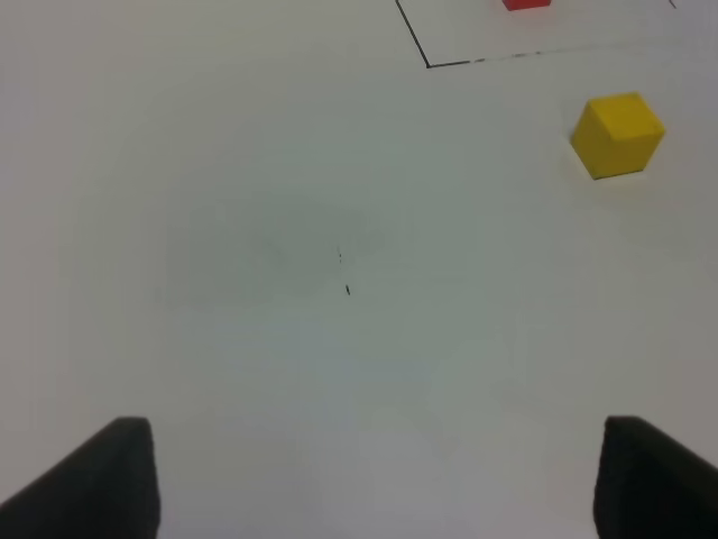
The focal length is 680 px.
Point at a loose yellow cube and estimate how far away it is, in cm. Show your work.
Position in the image: (616, 136)
Edge pixels: (609, 96), (625, 174)
Apparent size = sqrt((625 - 609)^2 + (174 - 96)^2) = 80 px
Real size: about 5.4 cm
Distance from the camera = focal length * real size / apparent size = 680 * 5.4 / 80 = 45.9 cm
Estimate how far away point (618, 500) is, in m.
0.115
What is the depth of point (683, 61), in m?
0.554
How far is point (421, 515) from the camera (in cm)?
33.6
